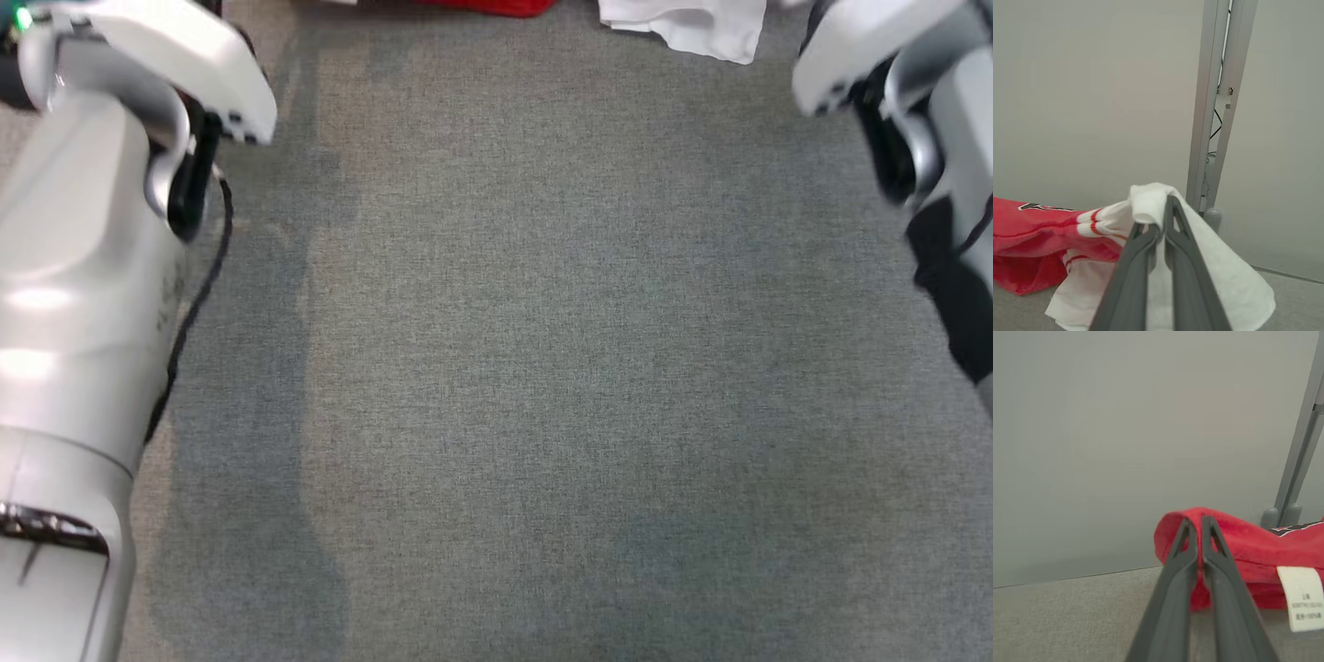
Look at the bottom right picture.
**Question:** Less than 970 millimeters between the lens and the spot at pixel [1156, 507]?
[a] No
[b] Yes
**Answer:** b

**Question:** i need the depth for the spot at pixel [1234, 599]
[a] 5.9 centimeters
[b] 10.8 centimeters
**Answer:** a

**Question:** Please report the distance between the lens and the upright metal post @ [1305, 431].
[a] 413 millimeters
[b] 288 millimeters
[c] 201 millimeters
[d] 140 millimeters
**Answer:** a

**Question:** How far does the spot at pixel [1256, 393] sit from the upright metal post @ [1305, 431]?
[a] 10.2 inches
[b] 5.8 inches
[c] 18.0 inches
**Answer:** b

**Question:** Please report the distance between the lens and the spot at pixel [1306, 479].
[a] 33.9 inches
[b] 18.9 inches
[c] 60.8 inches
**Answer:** b

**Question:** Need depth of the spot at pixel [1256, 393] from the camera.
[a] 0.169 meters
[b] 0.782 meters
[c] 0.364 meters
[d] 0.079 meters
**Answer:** c

